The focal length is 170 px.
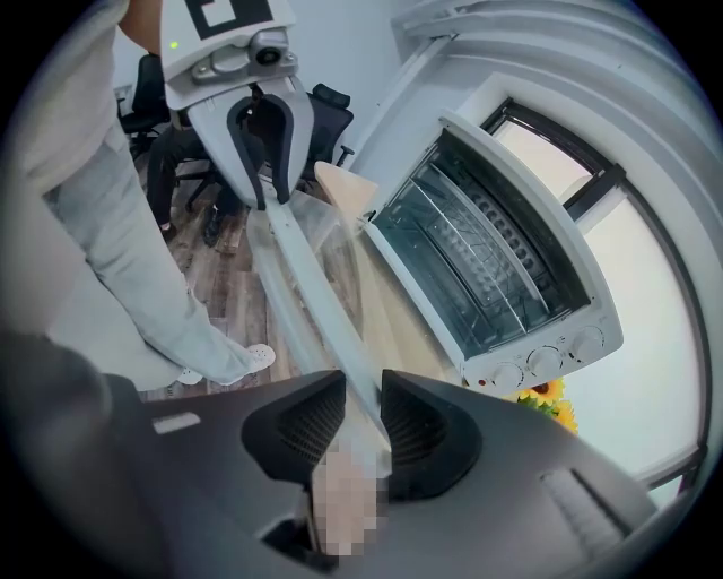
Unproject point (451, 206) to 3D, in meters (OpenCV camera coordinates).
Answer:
(0.242, -0.222, 0.413)

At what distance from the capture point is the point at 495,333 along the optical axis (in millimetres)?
259

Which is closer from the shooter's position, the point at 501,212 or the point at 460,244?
the point at 501,212

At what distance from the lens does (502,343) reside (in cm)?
21.8

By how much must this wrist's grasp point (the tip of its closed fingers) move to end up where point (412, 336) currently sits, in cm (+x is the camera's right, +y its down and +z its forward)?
(9.0, 3.0, 16.8)

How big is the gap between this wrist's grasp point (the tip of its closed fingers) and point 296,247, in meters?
0.10

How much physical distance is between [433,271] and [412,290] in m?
0.20

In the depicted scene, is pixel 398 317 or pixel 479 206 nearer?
pixel 398 317

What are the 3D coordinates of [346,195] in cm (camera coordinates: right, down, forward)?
(-4.6, -24.5, 41.9)

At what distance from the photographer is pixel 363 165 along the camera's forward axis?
152.6cm

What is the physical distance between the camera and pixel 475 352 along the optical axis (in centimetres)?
25.5

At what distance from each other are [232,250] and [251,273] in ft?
0.69

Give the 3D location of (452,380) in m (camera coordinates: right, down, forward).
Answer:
(0.159, 0.167, 0.262)

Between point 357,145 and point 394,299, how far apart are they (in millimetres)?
1804

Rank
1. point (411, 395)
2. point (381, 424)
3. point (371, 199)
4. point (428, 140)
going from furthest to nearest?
point (371, 199) > point (428, 140) > point (381, 424) > point (411, 395)

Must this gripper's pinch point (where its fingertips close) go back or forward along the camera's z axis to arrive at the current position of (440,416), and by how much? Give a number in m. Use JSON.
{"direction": "back", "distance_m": 0.056}

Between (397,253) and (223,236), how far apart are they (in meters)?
1.15

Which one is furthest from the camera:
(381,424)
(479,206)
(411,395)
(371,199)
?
(479,206)

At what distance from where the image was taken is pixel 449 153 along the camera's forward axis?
0.22m

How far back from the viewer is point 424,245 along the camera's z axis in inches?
18.47

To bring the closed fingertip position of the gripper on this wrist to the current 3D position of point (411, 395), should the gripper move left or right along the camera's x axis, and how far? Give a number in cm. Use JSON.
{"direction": "right", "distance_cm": 3.0}

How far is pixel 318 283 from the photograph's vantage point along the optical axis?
125 mm

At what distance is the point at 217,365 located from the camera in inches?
18.20

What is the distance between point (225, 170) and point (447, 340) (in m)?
0.35

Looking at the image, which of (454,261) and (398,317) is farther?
(454,261)

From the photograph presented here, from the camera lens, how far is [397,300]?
0.30 meters

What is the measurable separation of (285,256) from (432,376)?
0.27 metres
